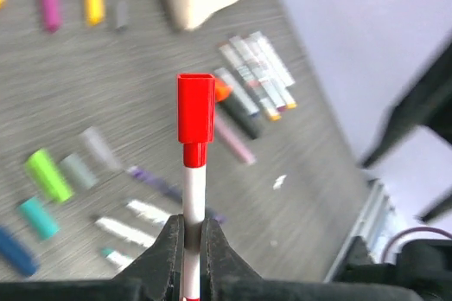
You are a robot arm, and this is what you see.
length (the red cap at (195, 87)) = 34 mm
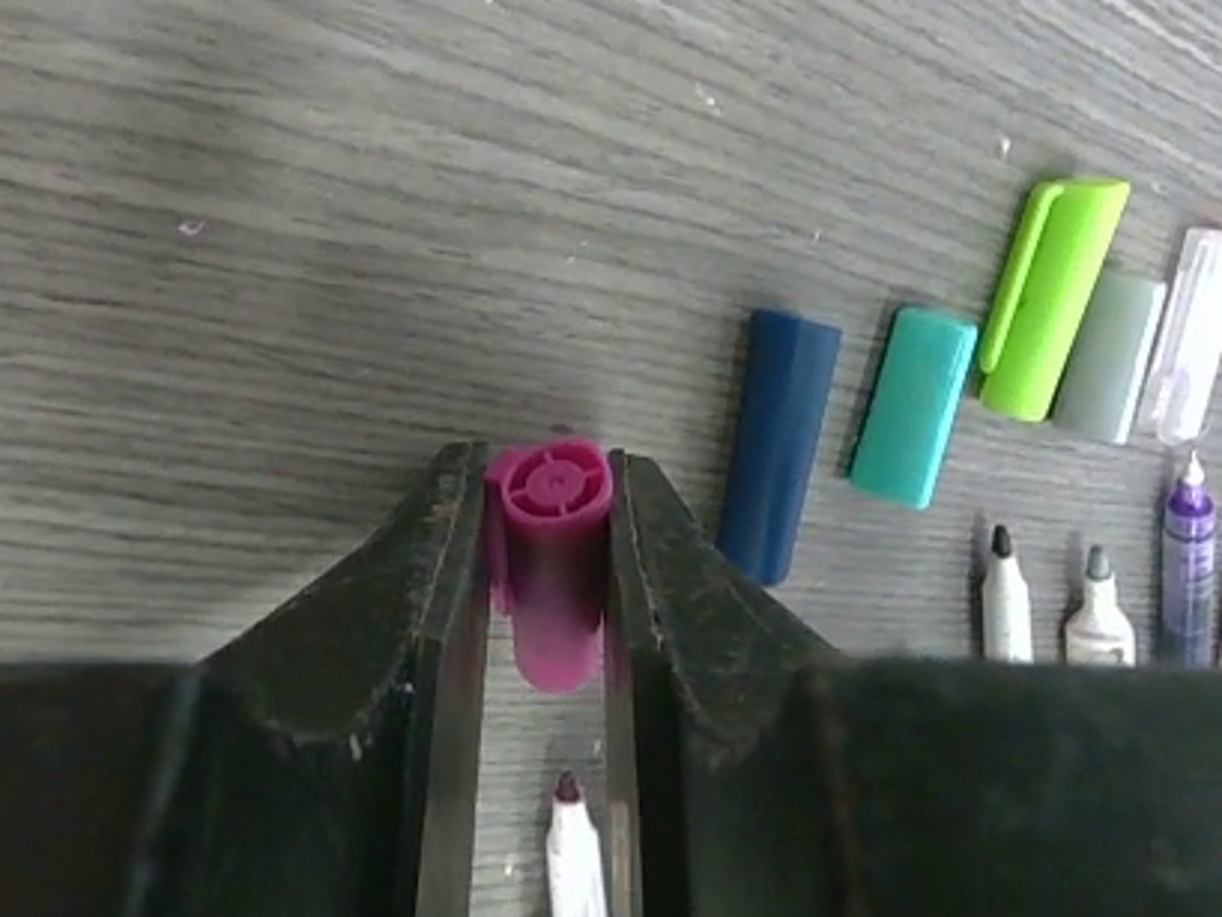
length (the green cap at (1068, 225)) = 40 mm
